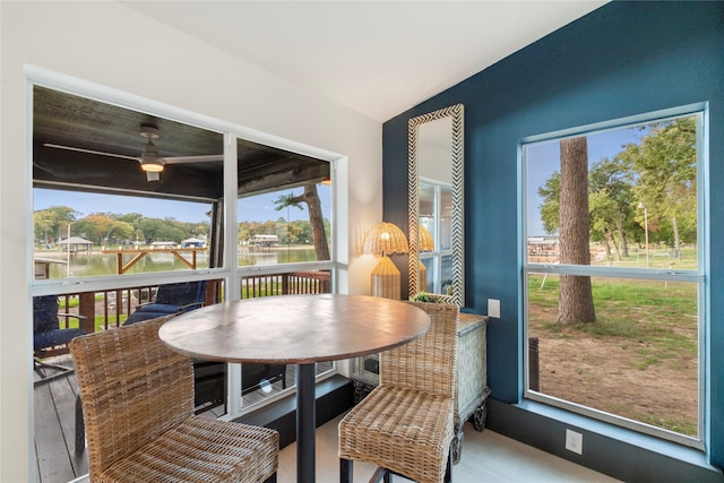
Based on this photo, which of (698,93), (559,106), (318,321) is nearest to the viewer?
(318,321)

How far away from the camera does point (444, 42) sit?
212 cm

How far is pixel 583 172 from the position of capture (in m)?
2.27

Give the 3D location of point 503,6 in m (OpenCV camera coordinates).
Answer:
(0.81, -1.35, 1.88)

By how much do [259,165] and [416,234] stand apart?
1423mm

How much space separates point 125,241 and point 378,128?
2282 millimetres

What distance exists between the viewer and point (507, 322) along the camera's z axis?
2.45 meters

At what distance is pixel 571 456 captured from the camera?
82.2 inches

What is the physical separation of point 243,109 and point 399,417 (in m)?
2.00

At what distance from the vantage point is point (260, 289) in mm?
2416

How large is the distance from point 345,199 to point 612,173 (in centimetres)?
192

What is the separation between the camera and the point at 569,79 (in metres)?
2.18

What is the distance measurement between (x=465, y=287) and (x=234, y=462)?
2.00m

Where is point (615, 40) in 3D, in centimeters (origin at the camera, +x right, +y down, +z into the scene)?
(156, -123, 201)

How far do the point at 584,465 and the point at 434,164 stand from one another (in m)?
2.30

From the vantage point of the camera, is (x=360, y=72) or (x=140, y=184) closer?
(x=140, y=184)

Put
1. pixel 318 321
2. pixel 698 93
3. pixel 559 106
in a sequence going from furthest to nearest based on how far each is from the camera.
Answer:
1. pixel 559 106
2. pixel 698 93
3. pixel 318 321

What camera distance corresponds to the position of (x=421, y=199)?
113 inches

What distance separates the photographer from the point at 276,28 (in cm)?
183

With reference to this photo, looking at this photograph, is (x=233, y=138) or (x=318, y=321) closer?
(x=318, y=321)

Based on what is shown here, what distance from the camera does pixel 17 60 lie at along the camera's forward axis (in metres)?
1.33

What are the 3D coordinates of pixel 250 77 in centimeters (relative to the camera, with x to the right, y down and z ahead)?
(-72, -106, 212)

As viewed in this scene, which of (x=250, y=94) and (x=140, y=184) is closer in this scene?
(x=140, y=184)
